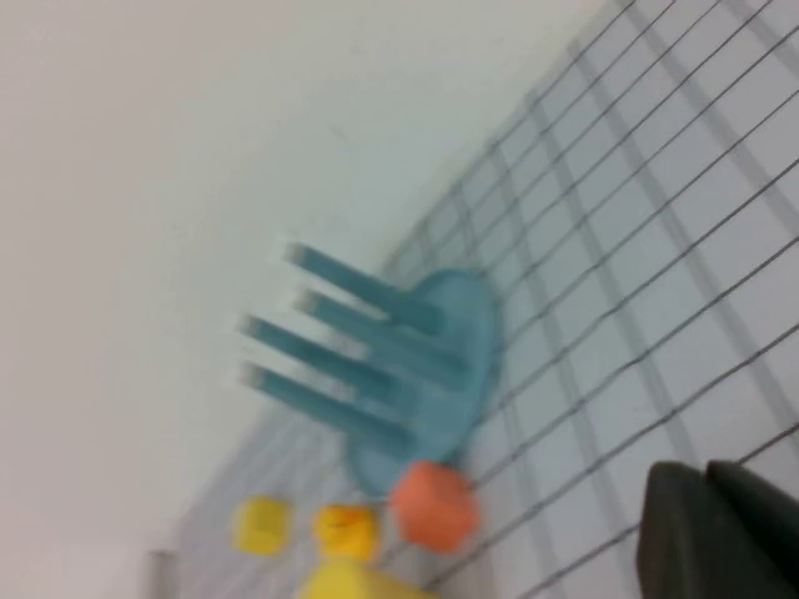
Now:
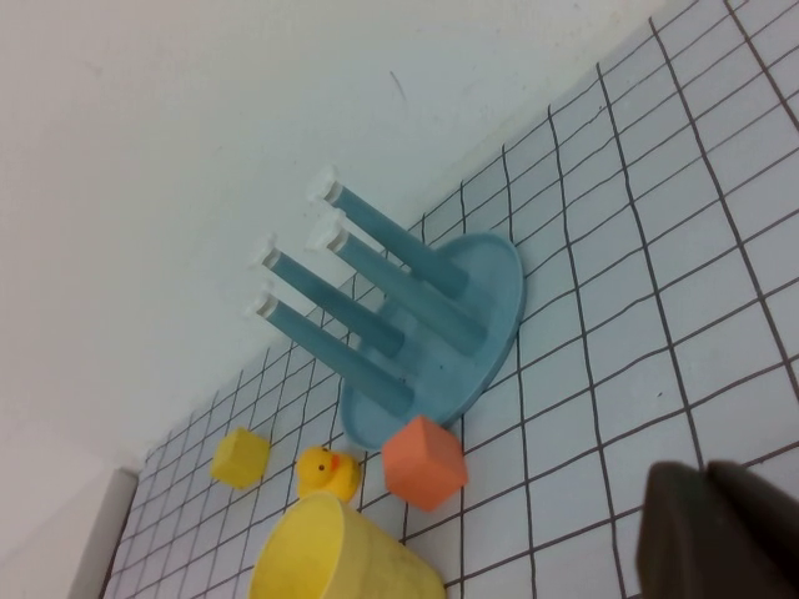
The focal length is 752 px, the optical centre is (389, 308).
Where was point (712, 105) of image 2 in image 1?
[643, 117]
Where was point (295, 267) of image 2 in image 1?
[274, 330]
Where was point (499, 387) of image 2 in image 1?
[488, 418]
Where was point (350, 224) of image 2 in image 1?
[317, 281]
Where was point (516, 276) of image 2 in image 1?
[487, 306]
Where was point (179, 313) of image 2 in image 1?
[174, 393]
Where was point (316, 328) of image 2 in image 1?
[306, 387]
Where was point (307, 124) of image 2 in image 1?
[265, 192]
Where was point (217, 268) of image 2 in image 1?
[204, 343]
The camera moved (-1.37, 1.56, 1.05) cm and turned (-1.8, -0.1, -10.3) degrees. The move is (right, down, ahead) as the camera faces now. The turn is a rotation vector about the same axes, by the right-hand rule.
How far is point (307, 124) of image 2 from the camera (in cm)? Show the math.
Same point in image 1: (265, 192)
Lens distortion: small
Corrected for the turn = (265, 192) rotated by (1.8, 0.1, 10.3) degrees = (291, 147)
Shift in y = 147 − 124 = 23 px
Pixels from centre = 147 − 308 = -161 px
Depth = (focal length × move down − pixels from centre × move ahead) / shift = (752 × 1.56 − (-161) × 1.05) / 23 = (1173.12 − (-169.05)) / 23 = 1342.17 / 23 = 58.4 cm
